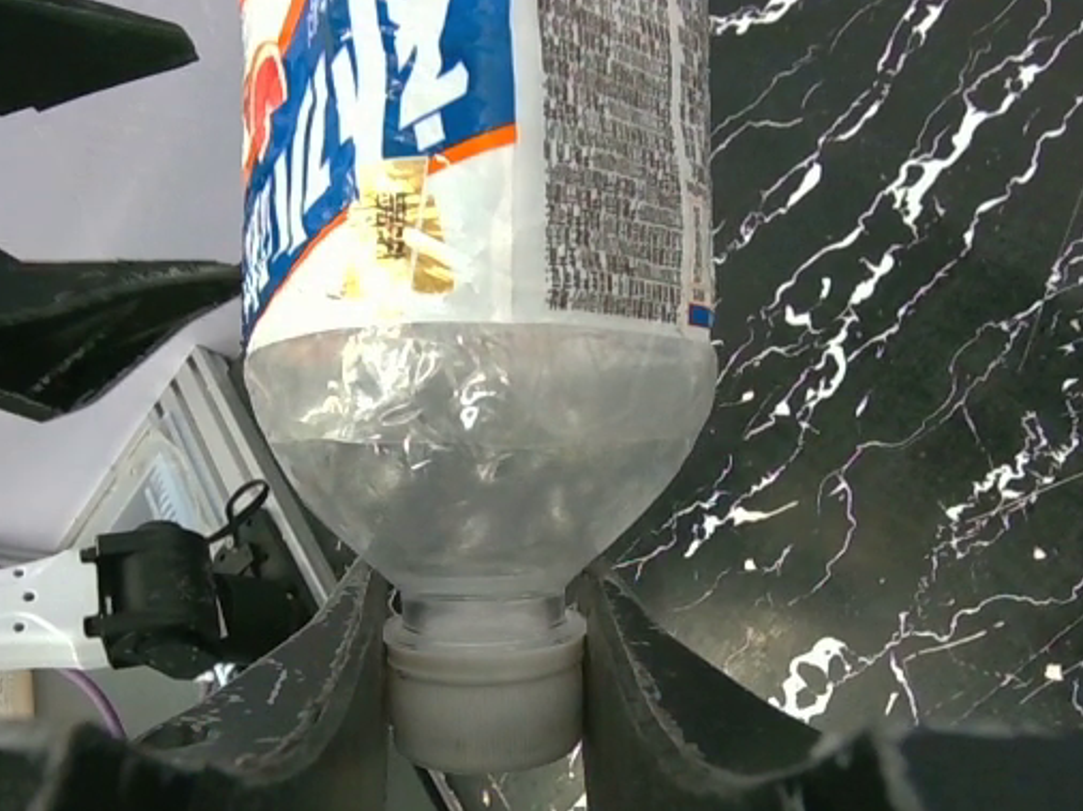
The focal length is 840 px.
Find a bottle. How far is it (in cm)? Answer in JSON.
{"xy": [480, 270], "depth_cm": 9.7}
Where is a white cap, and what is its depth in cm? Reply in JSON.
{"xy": [480, 709], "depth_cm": 11.2}
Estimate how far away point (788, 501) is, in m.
0.422
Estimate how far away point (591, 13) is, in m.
0.103
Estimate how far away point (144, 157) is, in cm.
65.0
